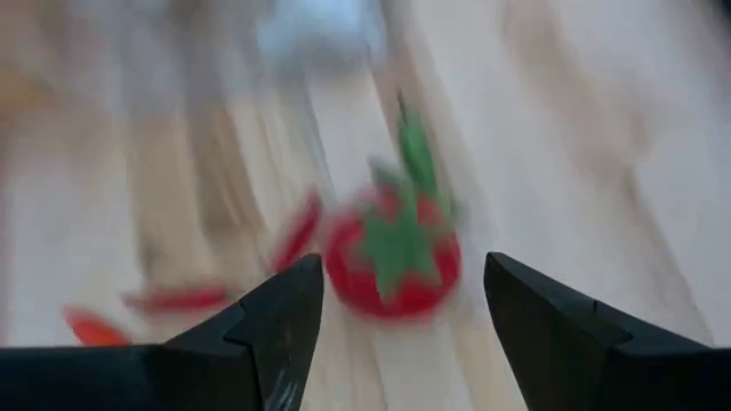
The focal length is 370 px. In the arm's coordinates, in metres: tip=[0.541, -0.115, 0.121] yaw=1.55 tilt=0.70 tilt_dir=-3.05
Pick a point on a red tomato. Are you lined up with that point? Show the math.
Red tomato: pixel (393, 254)
Spot straight below the gripper: (405, 291)
Error right in the image ≈ -0.005 m
Error up in the image ≈ 0.016 m
Image right, in the arm's axes = (cos(yaw), sin(yaw)) = (cos(1.55), sin(1.55)) = (0.021, 1.000)
Image up, in the arm's axes = (-sin(yaw), cos(yaw)) = (-1.000, 0.021)
Move = error right × image right + error up × image up = -0.005 × (0.021, 1.000) + 0.016 × (-1.000, 0.021) = (-0.016, -0.005) m
Goal = tip + move = (0.541, -0.115) + (-0.016, -0.005) = (0.525, -0.120) m
Distance to move = √((-0.016)² + (-0.005)²) = 0.017 m
Lined up (within 0.02 m)? 0.017 < 0.02, so yes
